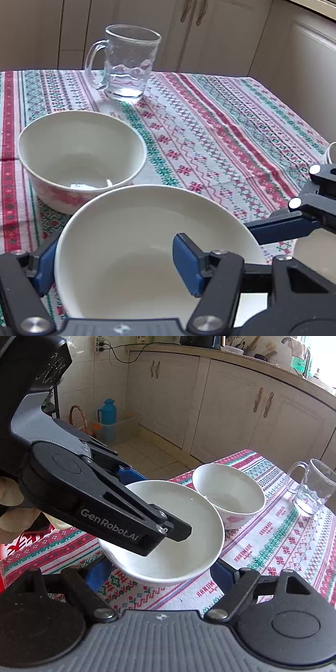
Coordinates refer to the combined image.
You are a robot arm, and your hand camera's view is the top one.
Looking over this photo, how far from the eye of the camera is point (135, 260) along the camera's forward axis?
0.529 ft

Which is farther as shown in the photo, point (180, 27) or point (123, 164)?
point (180, 27)

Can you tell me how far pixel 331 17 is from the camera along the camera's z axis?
799 millimetres

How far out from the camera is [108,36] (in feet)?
1.163

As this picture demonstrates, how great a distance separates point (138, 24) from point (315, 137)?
0.712 m

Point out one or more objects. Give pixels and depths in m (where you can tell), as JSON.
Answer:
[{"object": "striped tablecloth", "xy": [223, 125], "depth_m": 0.429}, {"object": "glass mug", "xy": [124, 62]}, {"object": "shallow white bowl", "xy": [144, 246], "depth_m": 0.167}]

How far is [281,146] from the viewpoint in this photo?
17.16 inches

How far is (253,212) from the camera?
30.1cm

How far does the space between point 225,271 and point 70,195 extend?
0.450ft

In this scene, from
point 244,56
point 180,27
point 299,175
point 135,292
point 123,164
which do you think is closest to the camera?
point 135,292

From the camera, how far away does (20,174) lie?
0.838 ft

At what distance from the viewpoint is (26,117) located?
325mm

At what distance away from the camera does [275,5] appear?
1049 millimetres

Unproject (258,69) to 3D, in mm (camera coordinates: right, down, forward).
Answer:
(418, -435, 1225)

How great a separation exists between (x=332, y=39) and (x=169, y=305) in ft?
3.503

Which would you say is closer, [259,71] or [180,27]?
[180,27]

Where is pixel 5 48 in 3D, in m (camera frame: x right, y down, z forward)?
(-0.497, -0.383, 0.761)

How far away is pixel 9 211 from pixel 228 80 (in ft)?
1.665
